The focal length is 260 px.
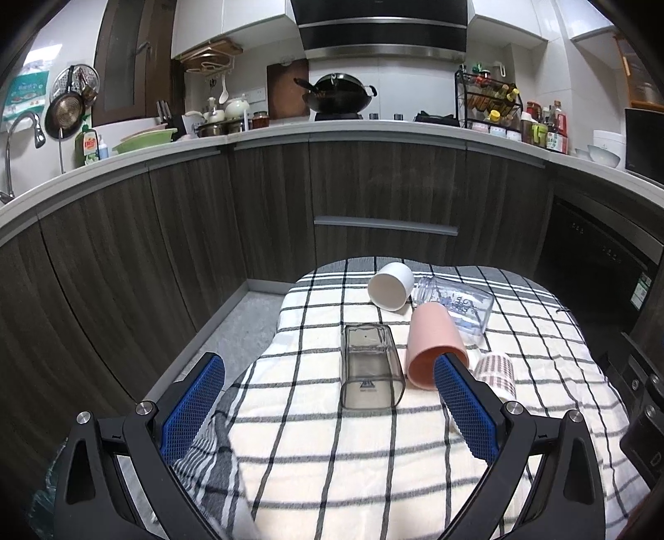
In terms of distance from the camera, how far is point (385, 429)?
0.239 m

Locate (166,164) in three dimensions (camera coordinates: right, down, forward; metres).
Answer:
(-0.551, -0.395, 0.667)

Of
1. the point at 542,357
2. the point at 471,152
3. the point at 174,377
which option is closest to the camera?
the point at 542,357

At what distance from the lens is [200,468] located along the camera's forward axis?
16.8 cm

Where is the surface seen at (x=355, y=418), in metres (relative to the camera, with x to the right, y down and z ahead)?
(0.029, 0.152, 0.254)

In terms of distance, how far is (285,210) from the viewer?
1072mm

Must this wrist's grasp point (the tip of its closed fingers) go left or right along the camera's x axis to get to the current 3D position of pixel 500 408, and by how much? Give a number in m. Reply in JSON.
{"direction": "right", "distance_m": 0.057}

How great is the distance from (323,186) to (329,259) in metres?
0.332

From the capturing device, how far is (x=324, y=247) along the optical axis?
3.685 ft

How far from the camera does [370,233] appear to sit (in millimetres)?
1033

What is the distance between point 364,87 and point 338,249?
775mm

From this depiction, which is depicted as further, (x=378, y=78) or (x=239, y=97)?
(x=239, y=97)

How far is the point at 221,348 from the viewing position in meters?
1.013

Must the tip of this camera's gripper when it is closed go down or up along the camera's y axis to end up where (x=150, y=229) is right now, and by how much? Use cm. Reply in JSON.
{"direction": "up", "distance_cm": 20.3}

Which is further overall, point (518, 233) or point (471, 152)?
point (518, 233)

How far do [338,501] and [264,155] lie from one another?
111.2cm

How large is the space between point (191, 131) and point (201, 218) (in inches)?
33.31

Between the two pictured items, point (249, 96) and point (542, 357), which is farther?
point (249, 96)

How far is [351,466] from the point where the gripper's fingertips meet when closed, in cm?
16.6

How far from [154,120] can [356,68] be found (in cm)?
122.4

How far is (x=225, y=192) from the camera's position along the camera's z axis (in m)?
1.030

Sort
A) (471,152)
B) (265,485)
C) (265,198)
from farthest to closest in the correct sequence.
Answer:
(265,198) > (471,152) > (265,485)

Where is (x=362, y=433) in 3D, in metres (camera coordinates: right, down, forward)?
(0.035, 0.162, 0.237)

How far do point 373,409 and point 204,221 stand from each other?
954 millimetres

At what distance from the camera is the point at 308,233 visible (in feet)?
3.634

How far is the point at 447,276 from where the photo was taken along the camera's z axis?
1.675 feet

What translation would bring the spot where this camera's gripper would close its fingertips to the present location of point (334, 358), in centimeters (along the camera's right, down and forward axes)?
(0.7, 6.9, 20.4)
